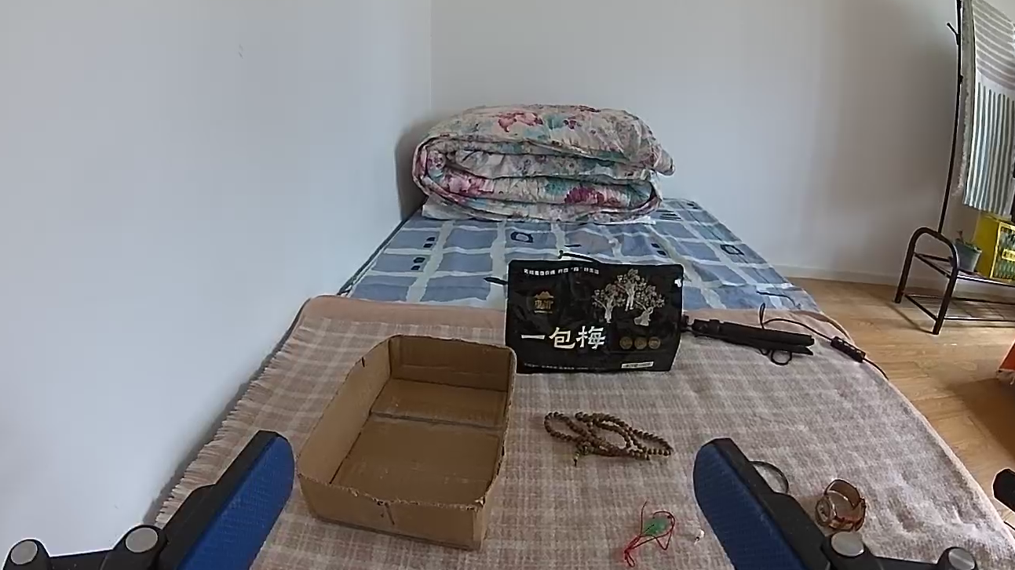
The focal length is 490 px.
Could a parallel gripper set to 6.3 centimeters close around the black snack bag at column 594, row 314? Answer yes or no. no
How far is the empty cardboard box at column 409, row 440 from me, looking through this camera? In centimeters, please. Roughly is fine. 51 centimeters
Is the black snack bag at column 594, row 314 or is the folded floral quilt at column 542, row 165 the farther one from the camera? the folded floral quilt
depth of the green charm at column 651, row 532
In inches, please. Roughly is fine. 15 inches
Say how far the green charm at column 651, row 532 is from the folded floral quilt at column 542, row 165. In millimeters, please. 1115 millimeters
